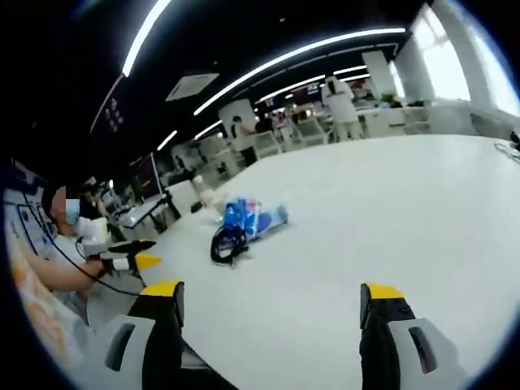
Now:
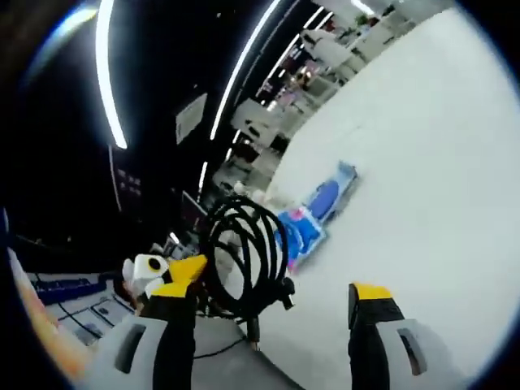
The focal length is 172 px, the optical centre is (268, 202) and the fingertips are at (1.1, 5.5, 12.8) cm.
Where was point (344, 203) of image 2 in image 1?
[269, 236]
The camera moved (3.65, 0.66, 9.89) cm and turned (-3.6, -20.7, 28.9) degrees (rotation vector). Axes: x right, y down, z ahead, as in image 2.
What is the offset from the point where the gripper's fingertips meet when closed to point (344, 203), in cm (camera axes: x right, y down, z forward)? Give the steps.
In image 1: (269, 236)
Lens distortion: small
Without the rotation = (269, 236) rotated by (3.6, 20.7, -28.9) degrees = (347, 206)
Shift in x = 347 - 344 = 3 px, too small to triangulate
Estimated depth ≈ 30.0 cm
Right of the camera ≈ 14.3 cm
Down from the camera ≈ 0.1 cm
Offset = (right, down, depth) - fingertips = (14.3, 0.1, 30.0) - (1.1, 5.5, 12.8) = (13.2, -5.4, 17.2) cm
Between the fingers? no
